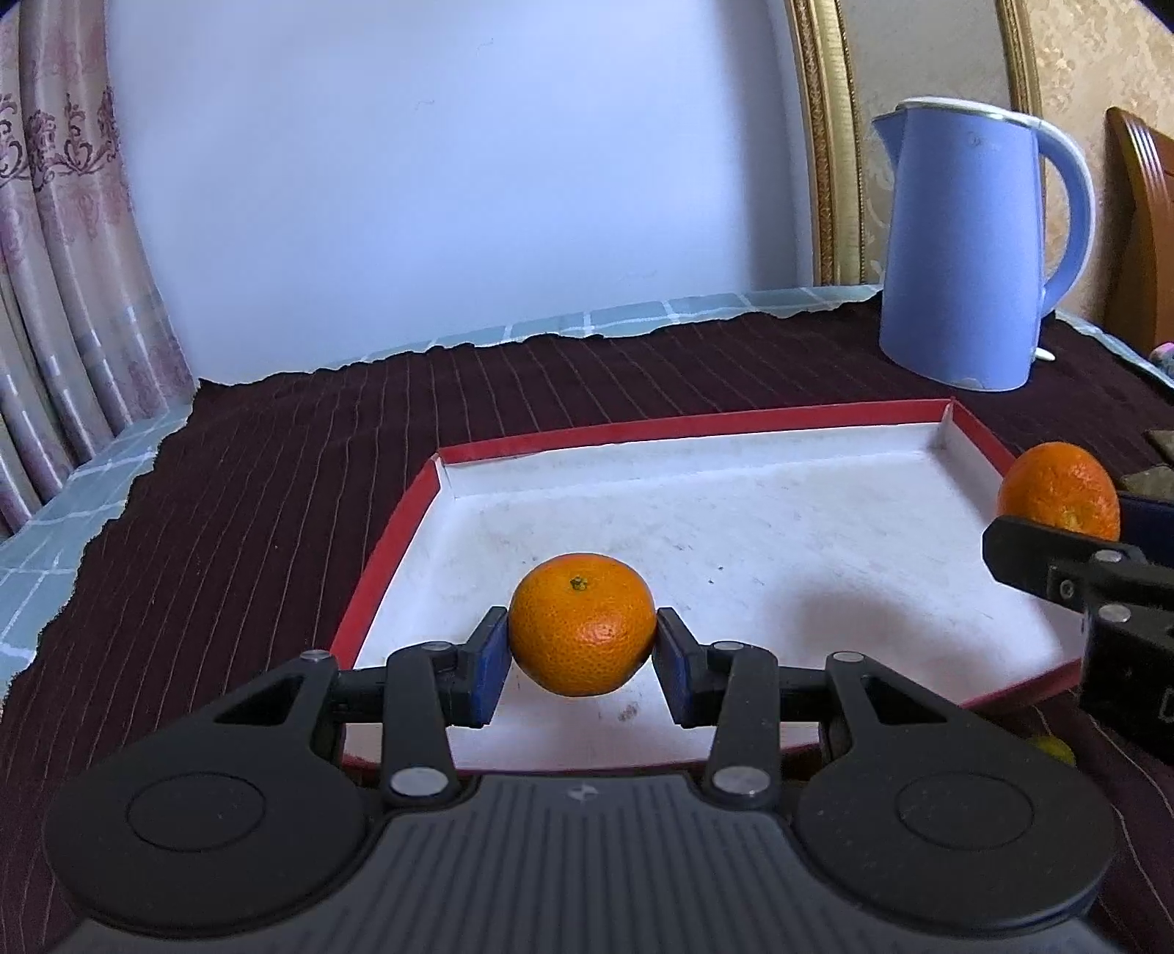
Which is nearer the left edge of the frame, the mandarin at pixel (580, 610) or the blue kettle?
the mandarin

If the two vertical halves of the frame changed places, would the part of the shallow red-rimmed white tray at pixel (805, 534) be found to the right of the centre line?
no

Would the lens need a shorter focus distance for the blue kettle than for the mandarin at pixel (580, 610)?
no

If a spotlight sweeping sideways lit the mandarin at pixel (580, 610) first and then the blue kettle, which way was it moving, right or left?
right

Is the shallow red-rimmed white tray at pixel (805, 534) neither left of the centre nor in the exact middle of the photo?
yes

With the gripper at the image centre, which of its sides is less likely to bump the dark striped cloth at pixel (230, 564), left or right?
right

